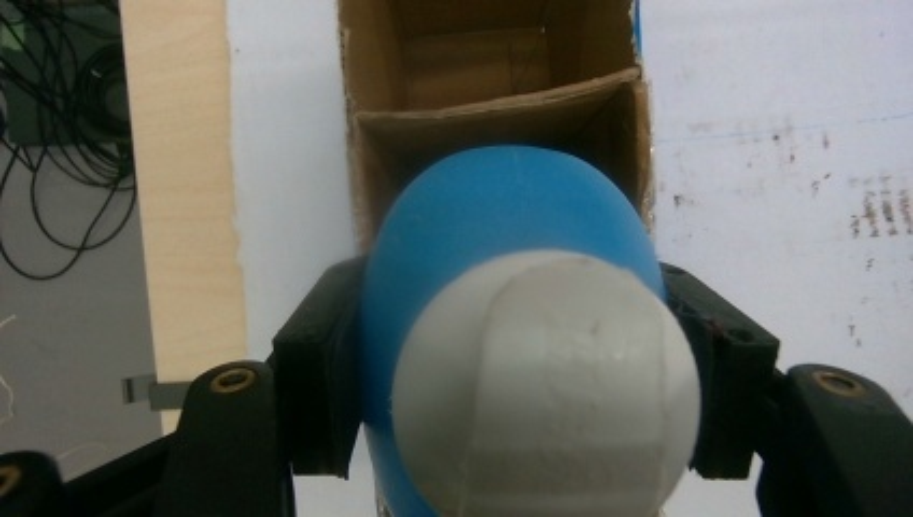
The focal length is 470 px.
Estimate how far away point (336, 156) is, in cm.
32.7
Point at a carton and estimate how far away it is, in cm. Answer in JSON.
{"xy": [474, 72], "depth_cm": 31.5}
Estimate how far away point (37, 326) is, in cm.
111.8
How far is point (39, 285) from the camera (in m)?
1.117
